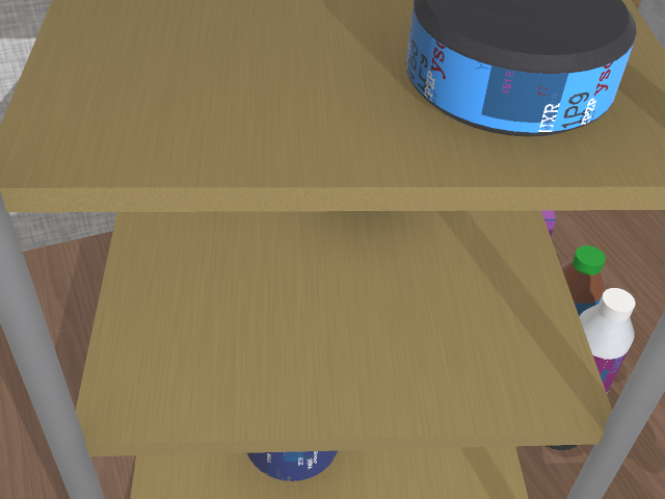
the point at (572,288) depth from viewpoint: 32 inches
the can at (520,61) z-depth: 11 inches
the point at (210,347) to the point at (468,102) depth separation: 5 inches
depth offset the point at (614,374) relative to the point at (524,95): 20 inches
far object the point at (594,318) vs the point at (409,145): the point at (594,318)
estimated 3D distance, the can at (520,61) to the point at (210,347): 9 inches
the point at (614,374) distance from the point at (594,318): 3 inches
